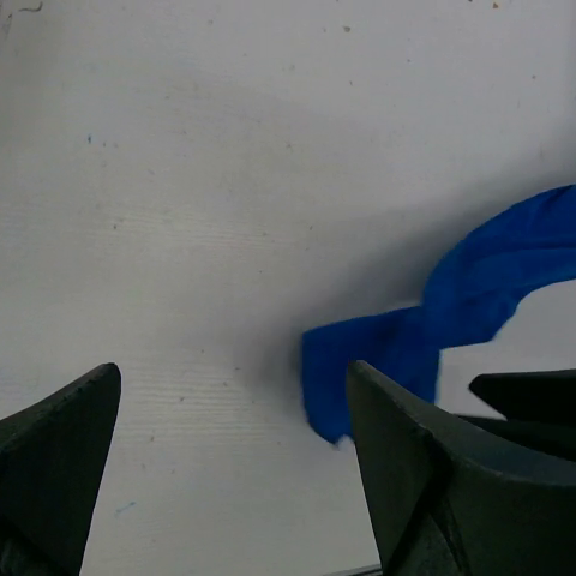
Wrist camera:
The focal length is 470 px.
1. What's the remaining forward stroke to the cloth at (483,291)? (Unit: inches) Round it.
8 in
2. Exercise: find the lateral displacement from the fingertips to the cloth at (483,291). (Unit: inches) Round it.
8 in to the right
